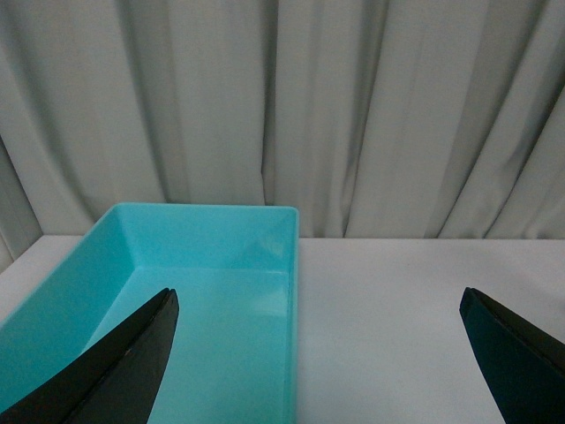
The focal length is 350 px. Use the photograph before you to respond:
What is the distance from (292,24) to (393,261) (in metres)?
0.345

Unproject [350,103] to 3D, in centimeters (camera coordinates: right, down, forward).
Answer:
(8.7, -14.3, 44.4)

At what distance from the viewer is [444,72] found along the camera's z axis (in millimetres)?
420

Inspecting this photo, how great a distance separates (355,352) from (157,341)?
0.344 metres

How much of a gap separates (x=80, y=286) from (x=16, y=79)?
0.270 metres

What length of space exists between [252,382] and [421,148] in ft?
1.176

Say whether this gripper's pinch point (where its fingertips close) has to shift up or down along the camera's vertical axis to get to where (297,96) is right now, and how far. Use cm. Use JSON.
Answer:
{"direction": "up", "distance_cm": 16.7}

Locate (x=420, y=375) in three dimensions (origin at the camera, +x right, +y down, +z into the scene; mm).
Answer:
(145, 166, 367)

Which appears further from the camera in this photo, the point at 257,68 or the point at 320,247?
the point at 320,247

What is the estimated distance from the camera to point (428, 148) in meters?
0.475

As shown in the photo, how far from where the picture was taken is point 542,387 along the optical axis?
0.242 ft

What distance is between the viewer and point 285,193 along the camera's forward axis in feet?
1.675

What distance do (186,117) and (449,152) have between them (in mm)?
355

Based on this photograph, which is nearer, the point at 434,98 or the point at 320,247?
the point at 434,98

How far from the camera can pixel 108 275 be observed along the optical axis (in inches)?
16.91

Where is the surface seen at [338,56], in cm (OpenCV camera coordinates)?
(6.6, -18.7, 41.0)

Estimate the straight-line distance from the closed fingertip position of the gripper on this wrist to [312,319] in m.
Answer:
0.342

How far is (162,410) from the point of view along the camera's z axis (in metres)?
0.327

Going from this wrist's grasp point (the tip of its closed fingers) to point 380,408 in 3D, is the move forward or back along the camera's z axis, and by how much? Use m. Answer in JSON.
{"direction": "forward", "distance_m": 0.235}

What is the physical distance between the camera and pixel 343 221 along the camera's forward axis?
55.7cm

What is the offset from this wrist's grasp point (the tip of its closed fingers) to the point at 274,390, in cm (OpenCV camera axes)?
(-1.6, 14.9, 24.3)

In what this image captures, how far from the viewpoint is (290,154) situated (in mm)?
473

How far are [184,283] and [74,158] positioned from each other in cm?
23.9

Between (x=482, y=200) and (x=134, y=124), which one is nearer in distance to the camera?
(x=134, y=124)

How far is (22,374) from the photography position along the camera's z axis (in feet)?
0.977
